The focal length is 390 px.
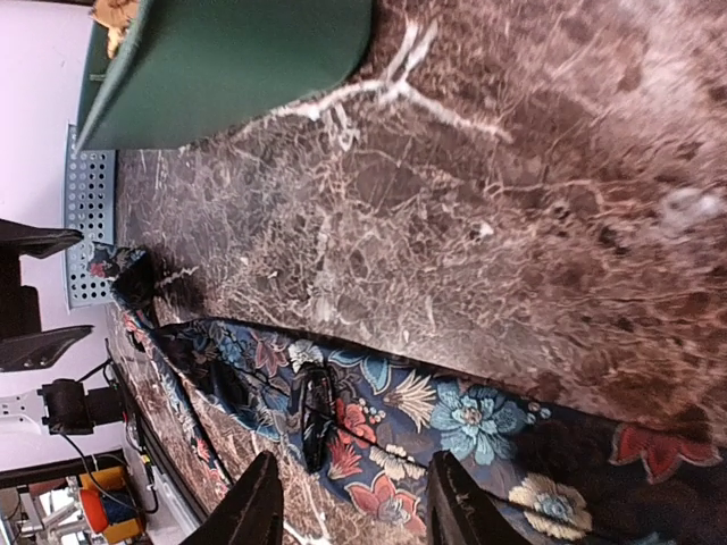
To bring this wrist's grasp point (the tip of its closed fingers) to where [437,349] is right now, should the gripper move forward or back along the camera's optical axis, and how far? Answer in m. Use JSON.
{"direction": "forward", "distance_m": 0.025}

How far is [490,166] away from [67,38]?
87.7 cm

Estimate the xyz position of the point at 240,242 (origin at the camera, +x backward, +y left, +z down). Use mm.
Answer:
(-208, 62, -17)

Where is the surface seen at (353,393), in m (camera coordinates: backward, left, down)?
(-0.140, 0.000, 0.045)

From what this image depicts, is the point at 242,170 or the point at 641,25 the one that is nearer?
the point at 641,25

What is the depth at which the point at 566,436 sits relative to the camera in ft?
0.280

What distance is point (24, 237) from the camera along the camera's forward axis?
21.5 centimetres

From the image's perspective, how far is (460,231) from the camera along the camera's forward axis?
11.0 centimetres

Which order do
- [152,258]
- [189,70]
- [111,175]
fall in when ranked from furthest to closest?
[111,175]
[152,258]
[189,70]

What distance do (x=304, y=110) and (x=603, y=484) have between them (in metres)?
0.173

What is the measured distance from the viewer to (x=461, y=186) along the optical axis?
109 mm

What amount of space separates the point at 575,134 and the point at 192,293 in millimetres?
258

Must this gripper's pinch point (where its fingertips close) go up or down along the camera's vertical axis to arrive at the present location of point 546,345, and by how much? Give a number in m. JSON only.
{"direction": "up", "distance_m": 0.033}

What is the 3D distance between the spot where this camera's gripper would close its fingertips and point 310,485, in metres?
0.102

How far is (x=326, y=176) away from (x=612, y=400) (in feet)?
0.414

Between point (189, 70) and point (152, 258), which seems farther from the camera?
point (152, 258)

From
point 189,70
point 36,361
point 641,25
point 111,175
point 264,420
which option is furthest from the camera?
point 111,175

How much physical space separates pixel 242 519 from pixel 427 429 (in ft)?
0.231

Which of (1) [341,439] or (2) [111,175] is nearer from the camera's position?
(1) [341,439]

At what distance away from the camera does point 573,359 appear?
87 millimetres

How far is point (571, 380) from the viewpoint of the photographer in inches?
3.44

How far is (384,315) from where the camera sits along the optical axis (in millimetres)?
134

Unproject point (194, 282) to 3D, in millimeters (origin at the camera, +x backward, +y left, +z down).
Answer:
(-264, 114, 6)

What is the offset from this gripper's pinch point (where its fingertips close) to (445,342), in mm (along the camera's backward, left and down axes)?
(-23, -28, -31)

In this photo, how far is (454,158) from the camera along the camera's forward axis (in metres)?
0.109

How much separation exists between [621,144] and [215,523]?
12.0 centimetres

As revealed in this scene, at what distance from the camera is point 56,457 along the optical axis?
2.062ft
